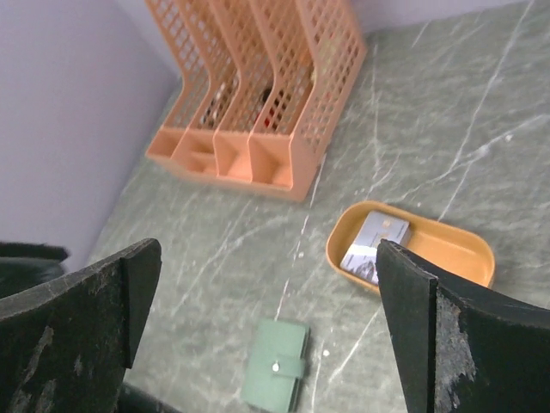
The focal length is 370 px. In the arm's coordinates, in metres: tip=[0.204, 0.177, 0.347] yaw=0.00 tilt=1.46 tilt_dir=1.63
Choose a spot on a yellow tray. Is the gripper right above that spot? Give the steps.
Yellow tray: pixel (450, 247)
Going straight down, the gripper lands at: (427, 374)
Gap right in the image ≈ 0.055 m
Gap up in the image ≈ 0.135 m
Image right, in the arm's axes = (cos(yaw), sin(yaw)) = (cos(0.00), sin(0.00)) = (1.000, 0.000)
Image up, in the arm's axes = (-sin(yaw), cos(yaw)) = (0.000, 1.000)
Move = gap right × image right + gap up × image up = 0.055 × (1.000, 0.000) + 0.135 × (0.000, 1.000) = (0.055, 0.135) m
Goal = tip + move = (0.204, 0.177) + (0.055, 0.135) = (0.259, 0.312) m
Length of the move = √(0.055² + 0.135²) = 0.146 m
Lined up (within 0.02 m)? 0.146 ≥ 0.02, so no
